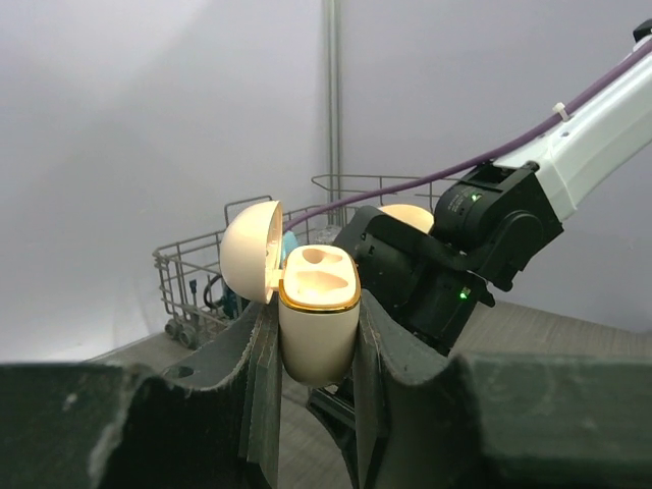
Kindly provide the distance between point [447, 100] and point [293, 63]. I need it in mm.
about 352 millimetres

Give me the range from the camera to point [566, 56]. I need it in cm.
about 69.2 centimetres

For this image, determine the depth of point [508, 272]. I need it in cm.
about 28.8 centimetres

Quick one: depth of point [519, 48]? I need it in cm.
about 73.5 centimetres

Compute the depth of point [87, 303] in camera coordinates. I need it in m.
about 0.650 metres

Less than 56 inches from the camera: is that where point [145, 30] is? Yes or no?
yes

